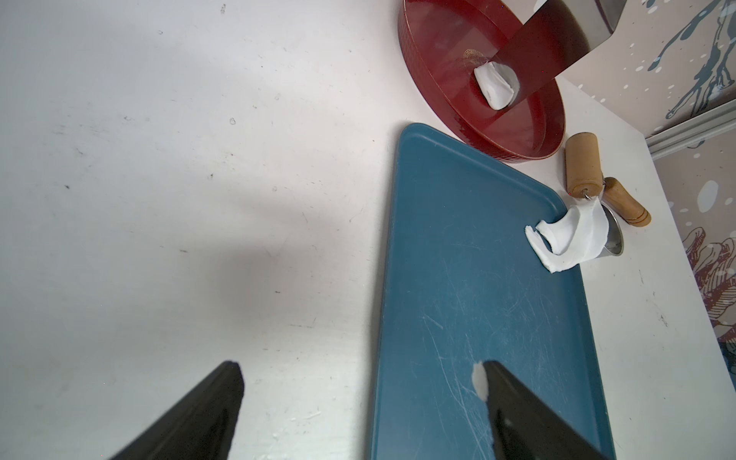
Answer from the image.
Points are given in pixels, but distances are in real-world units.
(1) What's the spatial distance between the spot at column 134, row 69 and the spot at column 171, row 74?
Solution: 2.1cm
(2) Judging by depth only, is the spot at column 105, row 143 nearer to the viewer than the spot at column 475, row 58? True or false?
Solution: true
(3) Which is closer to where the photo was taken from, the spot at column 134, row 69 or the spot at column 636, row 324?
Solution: the spot at column 134, row 69
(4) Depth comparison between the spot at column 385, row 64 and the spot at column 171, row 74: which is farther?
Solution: the spot at column 385, row 64
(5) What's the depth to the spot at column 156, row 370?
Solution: 14.2cm
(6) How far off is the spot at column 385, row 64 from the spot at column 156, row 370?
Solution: 32.5cm
